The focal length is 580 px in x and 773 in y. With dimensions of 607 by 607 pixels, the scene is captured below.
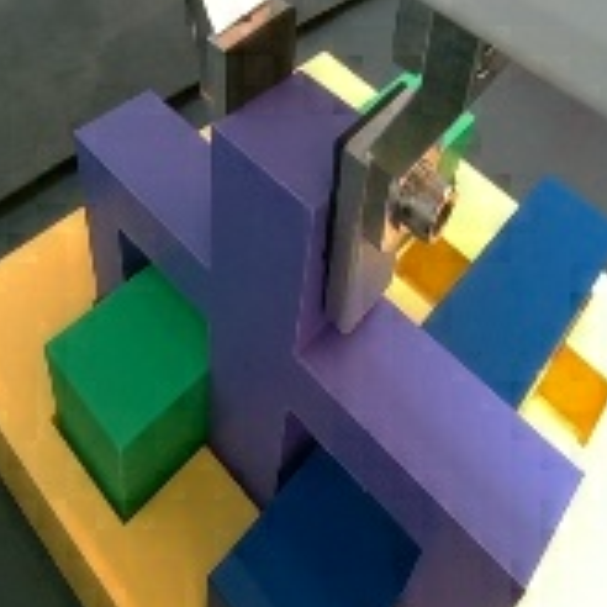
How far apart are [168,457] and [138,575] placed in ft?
0.091

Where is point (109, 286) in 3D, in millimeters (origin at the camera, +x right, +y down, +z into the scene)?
(-72, -5, 210)

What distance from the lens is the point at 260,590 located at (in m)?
0.141

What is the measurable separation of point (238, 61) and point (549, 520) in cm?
10.2

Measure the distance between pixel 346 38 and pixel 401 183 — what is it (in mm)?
378

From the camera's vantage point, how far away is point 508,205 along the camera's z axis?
0.952 ft

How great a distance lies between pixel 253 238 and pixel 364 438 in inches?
1.70

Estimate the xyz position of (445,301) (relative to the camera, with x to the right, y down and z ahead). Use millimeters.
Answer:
(50, 0, 209)

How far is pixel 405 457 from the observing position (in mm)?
131

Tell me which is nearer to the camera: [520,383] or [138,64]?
[520,383]

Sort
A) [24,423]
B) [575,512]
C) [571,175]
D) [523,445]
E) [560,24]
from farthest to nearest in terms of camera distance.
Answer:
[571,175] > [575,512] > [24,423] > [523,445] > [560,24]

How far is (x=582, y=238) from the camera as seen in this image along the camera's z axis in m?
0.240

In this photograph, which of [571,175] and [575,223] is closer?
[575,223]

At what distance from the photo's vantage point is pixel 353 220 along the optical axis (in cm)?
11.6

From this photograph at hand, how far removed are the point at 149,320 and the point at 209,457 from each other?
1.56 inches

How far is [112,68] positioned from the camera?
13.41 inches

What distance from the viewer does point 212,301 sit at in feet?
0.514

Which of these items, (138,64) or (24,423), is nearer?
(24,423)

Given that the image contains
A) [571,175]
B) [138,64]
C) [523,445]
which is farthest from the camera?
[571,175]

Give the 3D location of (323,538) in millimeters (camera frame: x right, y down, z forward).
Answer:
(5, 47, 152)

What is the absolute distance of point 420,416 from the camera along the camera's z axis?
5.40 inches

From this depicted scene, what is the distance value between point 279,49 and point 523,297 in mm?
122

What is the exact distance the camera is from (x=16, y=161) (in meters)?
0.303
